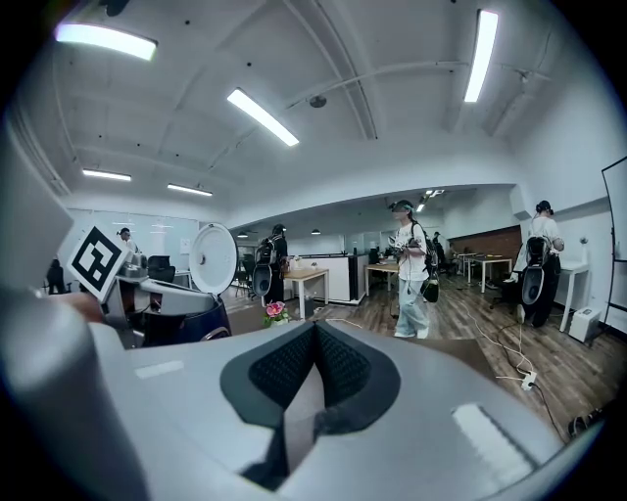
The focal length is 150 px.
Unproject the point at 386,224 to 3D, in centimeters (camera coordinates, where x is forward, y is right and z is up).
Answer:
(492.4, 247.9, 83.9)

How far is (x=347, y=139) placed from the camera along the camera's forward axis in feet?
8.88

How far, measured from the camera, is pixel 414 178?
2.19 metres

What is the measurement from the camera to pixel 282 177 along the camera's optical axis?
3627 mm

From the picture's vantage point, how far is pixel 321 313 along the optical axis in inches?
97.81

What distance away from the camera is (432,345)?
1.256ft

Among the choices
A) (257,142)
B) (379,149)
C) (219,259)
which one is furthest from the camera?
(257,142)

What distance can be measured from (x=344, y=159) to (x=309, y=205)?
1263mm

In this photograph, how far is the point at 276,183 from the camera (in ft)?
12.27

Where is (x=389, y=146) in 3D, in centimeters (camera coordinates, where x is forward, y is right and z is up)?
(235.9, 141.1, 198.0)

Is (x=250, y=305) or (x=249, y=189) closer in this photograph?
(x=250, y=305)

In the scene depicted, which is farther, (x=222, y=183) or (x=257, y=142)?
(x=222, y=183)

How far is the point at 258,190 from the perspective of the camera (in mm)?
4114

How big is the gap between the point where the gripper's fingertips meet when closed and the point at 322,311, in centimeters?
268.6

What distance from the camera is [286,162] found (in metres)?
3.52

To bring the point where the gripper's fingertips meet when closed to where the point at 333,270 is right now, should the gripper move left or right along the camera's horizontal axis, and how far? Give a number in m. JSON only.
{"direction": "right", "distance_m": 0.348}

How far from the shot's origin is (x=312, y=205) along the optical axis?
10.625 feet

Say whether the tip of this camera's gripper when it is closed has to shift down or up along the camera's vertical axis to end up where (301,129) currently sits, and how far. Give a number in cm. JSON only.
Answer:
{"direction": "up", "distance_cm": 241.0}

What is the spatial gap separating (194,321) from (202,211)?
5483 mm

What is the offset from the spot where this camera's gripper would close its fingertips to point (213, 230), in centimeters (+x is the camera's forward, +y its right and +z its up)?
(39.1, -39.0, 12.1)

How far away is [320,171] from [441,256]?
4894 millimetres

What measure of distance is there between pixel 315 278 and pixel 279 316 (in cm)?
251.1

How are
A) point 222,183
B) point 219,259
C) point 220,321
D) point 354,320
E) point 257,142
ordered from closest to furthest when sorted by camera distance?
point 220,321 → point 219,259 → point 354,320 → point 257,142 → point 222,183

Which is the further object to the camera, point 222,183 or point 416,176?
point 222,183

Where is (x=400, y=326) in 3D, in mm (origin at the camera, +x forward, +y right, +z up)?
(1517, 1005, -943)

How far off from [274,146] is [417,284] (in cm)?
380.9

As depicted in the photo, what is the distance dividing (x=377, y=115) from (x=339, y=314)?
11.480ft
